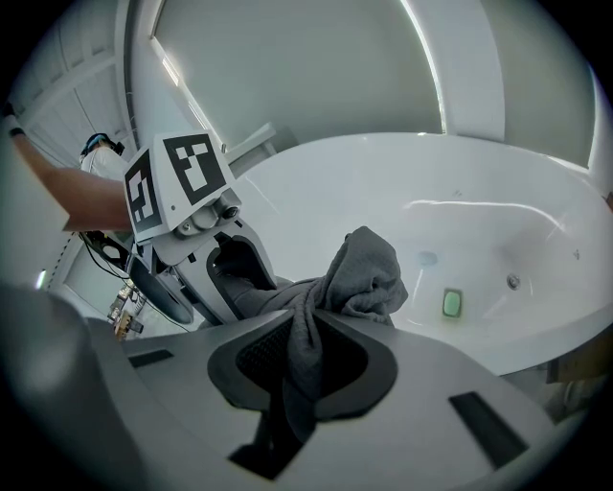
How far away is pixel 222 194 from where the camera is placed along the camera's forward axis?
0.371 feet

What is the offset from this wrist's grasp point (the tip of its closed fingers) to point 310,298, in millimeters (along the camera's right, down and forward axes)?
(8, -8, 3)

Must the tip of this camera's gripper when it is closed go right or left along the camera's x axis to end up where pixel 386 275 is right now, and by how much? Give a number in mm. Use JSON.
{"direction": "right", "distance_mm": 70}

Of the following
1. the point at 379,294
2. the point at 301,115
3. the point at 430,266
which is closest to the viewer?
the point at 379,294

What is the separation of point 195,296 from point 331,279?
11.3 cm

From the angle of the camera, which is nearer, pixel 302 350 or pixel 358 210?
pixel 302 350

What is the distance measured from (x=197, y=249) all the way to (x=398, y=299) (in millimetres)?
180

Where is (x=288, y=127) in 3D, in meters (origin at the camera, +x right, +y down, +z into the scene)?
(-0.126, -0.707, 0.761)

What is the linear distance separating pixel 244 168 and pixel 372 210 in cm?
63.5

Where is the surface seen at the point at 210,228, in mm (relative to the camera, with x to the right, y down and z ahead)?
(-94, -12, 122)

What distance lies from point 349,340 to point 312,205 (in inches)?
22.07

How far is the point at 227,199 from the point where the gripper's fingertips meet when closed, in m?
0.11

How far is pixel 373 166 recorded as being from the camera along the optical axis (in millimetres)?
527

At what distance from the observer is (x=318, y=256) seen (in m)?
0.61

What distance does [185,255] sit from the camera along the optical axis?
0.313 ft

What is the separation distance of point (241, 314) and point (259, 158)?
777 mm

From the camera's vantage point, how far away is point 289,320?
0.303 ft

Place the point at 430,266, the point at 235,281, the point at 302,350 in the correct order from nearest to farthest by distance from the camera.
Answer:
the point at 302,350 < the point at 235,281 < the point at 430,266

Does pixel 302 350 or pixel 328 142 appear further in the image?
pixel 328 142

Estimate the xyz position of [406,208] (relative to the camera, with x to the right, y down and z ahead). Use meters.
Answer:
(0.427, -0.141, 0.558)

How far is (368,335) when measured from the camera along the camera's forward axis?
0.215 feet

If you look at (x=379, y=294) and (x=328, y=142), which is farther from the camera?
(x=328, y=142)

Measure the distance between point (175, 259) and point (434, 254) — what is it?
768 mm

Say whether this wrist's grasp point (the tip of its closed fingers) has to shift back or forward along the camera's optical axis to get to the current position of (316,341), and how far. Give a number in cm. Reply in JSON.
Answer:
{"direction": "back", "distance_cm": 1.9}

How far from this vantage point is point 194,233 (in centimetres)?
10.2

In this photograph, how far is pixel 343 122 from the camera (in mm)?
624

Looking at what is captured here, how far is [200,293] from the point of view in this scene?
0.10 meters
